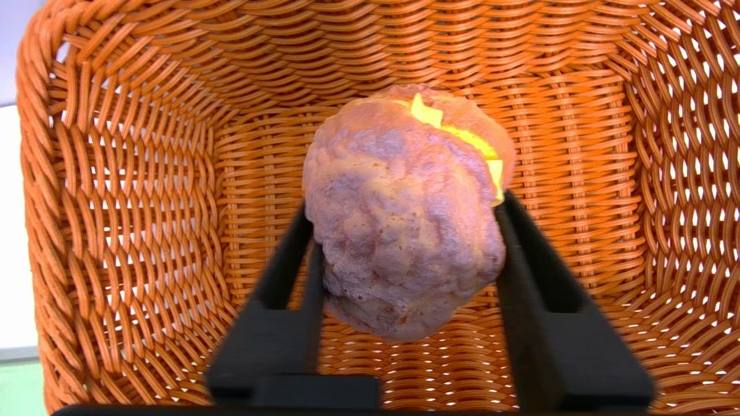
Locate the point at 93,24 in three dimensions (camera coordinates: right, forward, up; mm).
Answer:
(-112, 149, 75)

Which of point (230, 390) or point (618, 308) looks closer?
point (230, 390)

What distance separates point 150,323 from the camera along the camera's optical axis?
0.572 feet

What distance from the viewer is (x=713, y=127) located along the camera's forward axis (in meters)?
0.15

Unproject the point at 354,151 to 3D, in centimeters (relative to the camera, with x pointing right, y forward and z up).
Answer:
(-0.5, 10.1, 1.6)

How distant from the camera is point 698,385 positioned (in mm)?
135

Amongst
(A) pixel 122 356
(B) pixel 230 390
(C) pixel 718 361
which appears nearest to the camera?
(B) pixel 230 390

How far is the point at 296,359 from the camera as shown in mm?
76

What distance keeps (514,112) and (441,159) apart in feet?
0.39

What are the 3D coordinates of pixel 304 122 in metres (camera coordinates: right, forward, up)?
(-0.039, 0.214, 0.050)

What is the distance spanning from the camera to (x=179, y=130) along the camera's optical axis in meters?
0.20

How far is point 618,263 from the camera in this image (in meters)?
0.19

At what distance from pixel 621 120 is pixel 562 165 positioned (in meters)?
0.04

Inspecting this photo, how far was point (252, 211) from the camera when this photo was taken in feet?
0.71

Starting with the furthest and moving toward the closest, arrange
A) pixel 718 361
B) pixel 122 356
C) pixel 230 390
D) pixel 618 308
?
1. pixel 618 308
2. pixel 122 356
3. pixel 718 361
4. pixel 230 390

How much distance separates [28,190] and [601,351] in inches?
7.68

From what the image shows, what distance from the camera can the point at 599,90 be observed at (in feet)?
0.63

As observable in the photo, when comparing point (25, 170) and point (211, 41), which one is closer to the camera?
point (25, 170)

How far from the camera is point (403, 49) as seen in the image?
6.97 inches

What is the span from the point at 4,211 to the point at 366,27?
276 millimetres

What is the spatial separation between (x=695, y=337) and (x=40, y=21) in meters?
0.29

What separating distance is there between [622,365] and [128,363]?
18.3 centimetres

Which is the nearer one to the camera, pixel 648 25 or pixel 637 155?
pixel 648 25
